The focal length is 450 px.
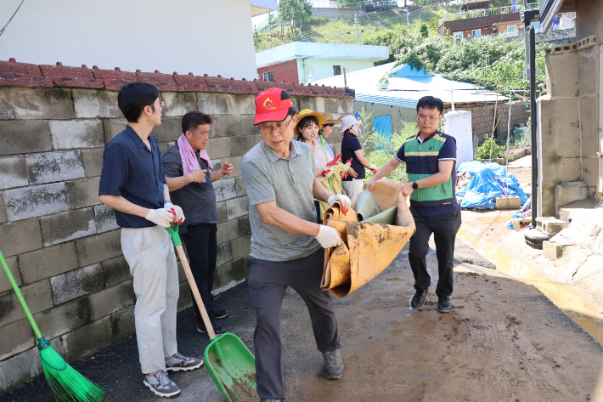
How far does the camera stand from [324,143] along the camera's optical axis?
17.7 ft

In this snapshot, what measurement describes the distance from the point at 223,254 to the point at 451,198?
8.32 feet

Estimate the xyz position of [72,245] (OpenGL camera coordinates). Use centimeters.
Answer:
(-176, -34, -347)

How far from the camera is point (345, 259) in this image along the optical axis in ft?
8.19

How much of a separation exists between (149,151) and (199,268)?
4.00 ft

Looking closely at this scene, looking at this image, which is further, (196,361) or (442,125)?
(442,125)

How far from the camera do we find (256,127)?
5609 mm

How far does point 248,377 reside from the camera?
2971 millimetres

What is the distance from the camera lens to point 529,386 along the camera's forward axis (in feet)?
9.59

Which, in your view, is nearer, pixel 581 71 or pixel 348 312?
pixel 348 312

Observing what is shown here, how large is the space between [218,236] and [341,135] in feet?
11.8

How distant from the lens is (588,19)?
6918 millimetres

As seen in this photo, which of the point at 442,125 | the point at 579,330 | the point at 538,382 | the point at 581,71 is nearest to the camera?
the point at 538,382

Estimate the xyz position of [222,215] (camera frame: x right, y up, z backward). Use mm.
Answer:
(-893, -162, -5070)

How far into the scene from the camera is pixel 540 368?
10.3ft

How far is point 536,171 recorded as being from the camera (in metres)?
7.10

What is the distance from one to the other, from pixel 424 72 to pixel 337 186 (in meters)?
21.0

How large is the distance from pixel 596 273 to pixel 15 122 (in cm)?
582

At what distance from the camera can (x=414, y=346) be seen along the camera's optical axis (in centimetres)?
356

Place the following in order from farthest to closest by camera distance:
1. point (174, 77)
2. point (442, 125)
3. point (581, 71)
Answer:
point (442, 125) > point (581, 71) > point (174, 77)

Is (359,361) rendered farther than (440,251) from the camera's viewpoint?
No

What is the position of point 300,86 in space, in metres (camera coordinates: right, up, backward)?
(-0.02, 1.64, -6.45)

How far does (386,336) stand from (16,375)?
2733mm
